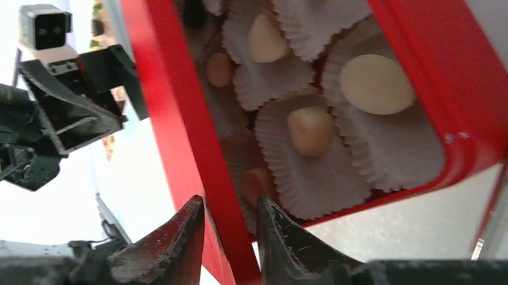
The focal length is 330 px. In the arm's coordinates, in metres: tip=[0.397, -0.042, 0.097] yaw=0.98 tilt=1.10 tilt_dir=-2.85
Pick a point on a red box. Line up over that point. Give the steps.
Red box: at (470, 97)
Spot straight below the gripper: (342, 169)
Offset right in the picture ≈ 0.071 m
Offset up in the picture ≈ 0.049 m
Picture right, in the arm's axes = (cos(yaw), sin(yaw)) = (cos(0.98), sin(0.98)) = (0.557, 0.830)
Picture up, in the arm's axes = (-sin(yaw), cos(yaw)) = (-0.830, 0.557)
Move = offset right × picture right + offset up × picture up = 0.071 × (0.557, 0.830) + 0.049 × (-0.830, 0.557) = (-0.001, 0.086) m
Target = tip + move = (0.397, -0.042) + (-0.001, 0.086) = (0.396, 0.044) m
Distance to move = √((-0.001)² + 0.086²) = 0.086 m
Already lined up (within 0.02 m)? 0.086 ≥ 0.02, so no
